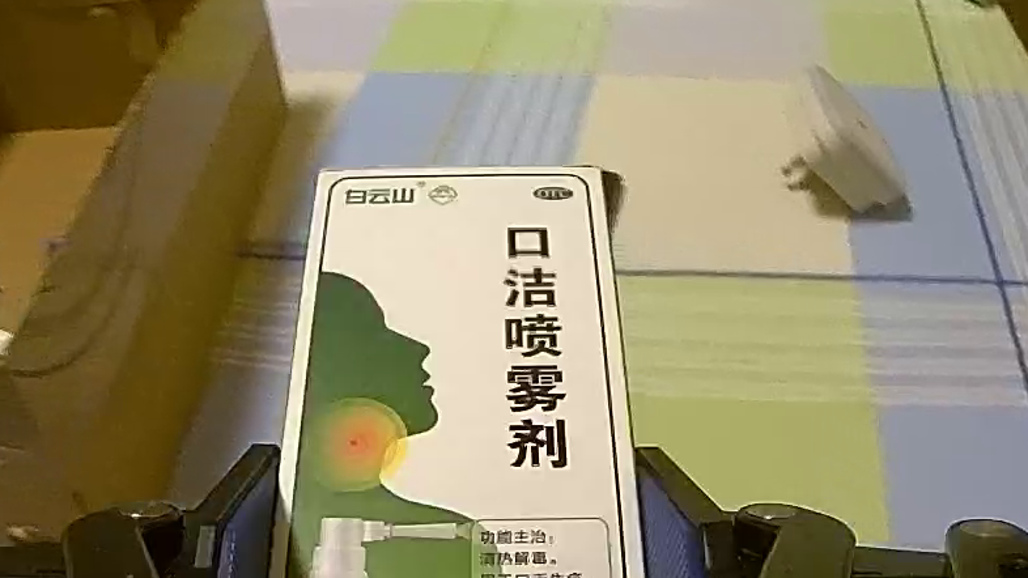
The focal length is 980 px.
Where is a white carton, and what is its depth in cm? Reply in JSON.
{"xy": [461, 570], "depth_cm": 12.2}
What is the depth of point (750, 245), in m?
0.470
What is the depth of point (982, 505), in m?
0.338
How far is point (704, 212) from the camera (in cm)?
49.2
